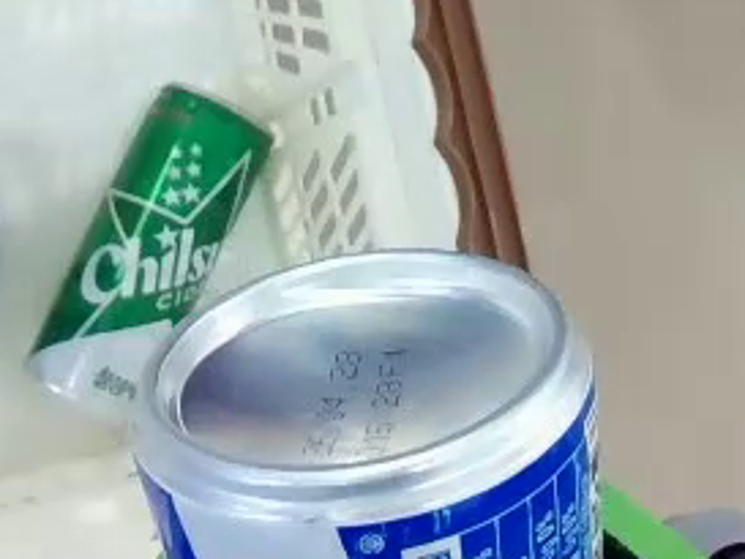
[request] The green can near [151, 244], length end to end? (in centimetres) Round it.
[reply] My estimate is 13 centimetres.
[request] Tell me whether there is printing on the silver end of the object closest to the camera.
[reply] Yes, there is dark printed text on the silver end.
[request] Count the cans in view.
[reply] Two cans
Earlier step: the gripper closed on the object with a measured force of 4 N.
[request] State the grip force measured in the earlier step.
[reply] 4 N
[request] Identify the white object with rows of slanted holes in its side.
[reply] It is a white plastic basket.
